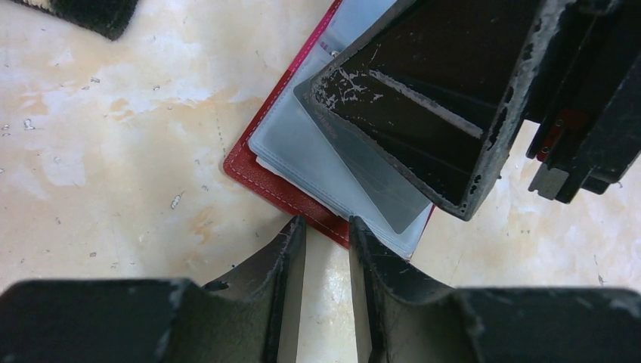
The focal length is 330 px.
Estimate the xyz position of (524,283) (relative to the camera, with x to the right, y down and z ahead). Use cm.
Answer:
(12.4, 6.3, 20.2)

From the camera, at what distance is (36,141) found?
0.122 m

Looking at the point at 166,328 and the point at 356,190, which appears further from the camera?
the point at 356,190

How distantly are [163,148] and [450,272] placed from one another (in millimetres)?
160

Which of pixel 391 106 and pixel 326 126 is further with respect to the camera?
pixel 326 126

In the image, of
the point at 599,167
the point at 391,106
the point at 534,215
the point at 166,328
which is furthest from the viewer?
the point at 534,215

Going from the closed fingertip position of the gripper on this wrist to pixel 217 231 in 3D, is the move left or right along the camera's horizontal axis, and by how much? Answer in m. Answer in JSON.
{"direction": "left", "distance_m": 0.047}

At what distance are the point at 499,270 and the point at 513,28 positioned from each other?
16.1 centimetres

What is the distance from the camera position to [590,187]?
0.085 metres

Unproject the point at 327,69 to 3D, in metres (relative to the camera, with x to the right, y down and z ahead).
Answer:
(0.001, -0.041, 0.120)

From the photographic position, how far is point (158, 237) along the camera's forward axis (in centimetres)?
13.3

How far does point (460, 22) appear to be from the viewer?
83mm

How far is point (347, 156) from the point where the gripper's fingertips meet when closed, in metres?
0.034

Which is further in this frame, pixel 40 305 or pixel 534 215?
pixel 534 215

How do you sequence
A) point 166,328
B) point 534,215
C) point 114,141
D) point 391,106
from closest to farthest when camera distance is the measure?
point 166,328, point 391,106, point 114,141, point 534,215

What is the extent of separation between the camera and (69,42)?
129 mm

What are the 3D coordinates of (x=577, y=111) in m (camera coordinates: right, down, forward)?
(0.061, -0.017, 0.078)

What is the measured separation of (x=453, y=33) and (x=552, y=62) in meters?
0.025

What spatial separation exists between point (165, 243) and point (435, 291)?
0.111m

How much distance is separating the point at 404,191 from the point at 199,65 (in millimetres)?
114

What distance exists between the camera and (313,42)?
16.5 centimetres

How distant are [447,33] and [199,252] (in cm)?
12.2

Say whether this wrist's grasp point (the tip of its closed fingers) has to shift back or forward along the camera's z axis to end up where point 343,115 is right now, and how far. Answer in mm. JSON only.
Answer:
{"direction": "back", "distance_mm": 25}

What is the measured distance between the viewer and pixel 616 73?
6.9cm

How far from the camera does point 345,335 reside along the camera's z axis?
0.157 m

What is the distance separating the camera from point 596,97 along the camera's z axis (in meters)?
0.073

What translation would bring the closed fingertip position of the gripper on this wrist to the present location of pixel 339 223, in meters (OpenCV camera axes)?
(0.006, 0.001, 0.009)
